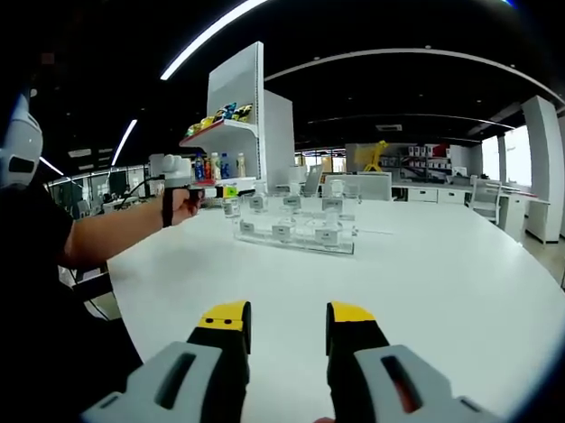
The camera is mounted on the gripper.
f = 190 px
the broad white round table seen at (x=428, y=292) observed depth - 20.6 centimetres
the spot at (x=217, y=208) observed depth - 108.1 centimetres
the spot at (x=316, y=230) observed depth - 41.8 centimetres
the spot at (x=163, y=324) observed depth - 18.6 centimetres
